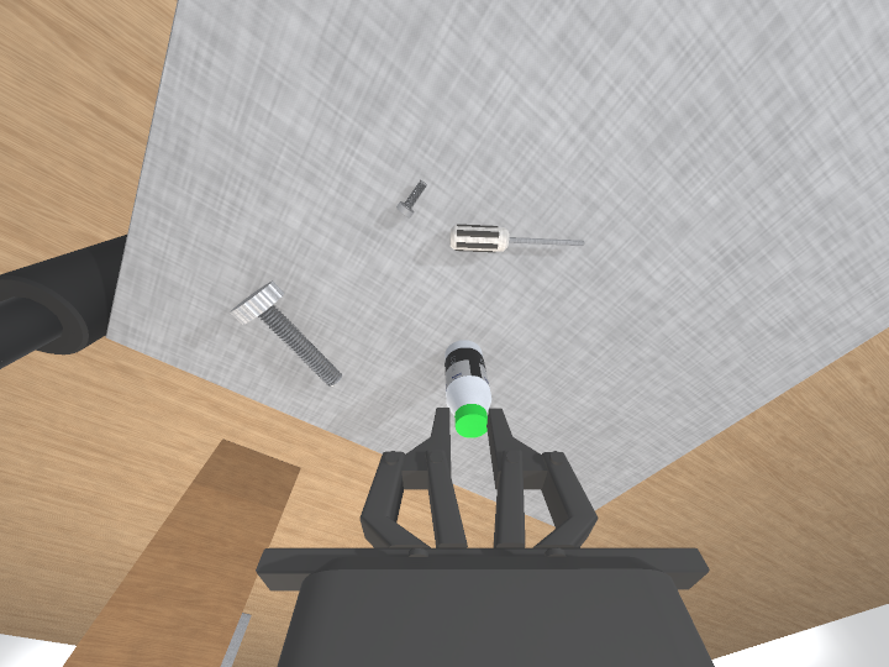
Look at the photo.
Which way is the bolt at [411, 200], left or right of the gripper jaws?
left
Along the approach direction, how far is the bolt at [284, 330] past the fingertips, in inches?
approx. 7.0 in
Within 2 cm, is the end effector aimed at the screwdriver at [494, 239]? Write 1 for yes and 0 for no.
0
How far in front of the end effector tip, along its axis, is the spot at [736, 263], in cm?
approx. 21.8 cm
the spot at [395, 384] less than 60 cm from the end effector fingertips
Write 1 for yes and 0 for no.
1
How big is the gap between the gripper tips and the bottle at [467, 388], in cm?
approx. 16.8 cm
